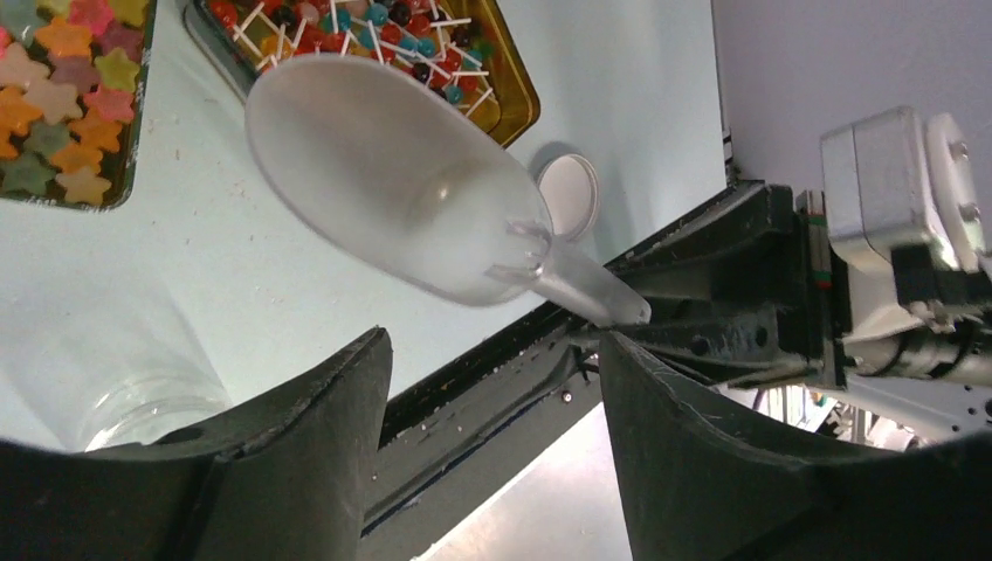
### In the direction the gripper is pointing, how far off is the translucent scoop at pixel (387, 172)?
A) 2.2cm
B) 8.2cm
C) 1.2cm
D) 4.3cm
D)

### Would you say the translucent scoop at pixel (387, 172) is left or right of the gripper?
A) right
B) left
B)

